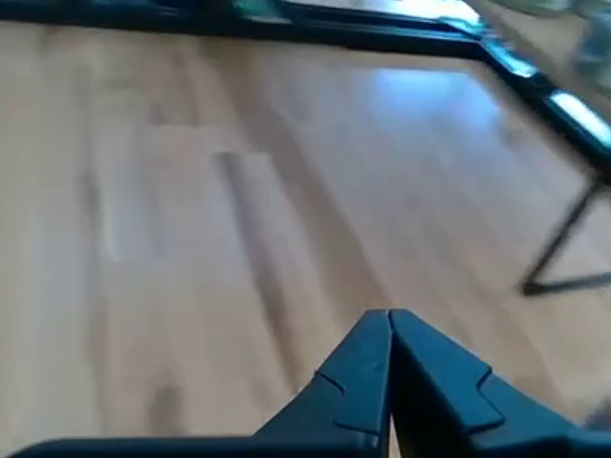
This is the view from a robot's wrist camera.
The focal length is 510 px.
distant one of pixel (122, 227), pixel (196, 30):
pixel (196, 30)
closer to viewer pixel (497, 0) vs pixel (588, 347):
pixel (588, 347)
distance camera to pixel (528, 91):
627 millimeters
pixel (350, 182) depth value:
436 millimeters
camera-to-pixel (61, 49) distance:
513 millimeters
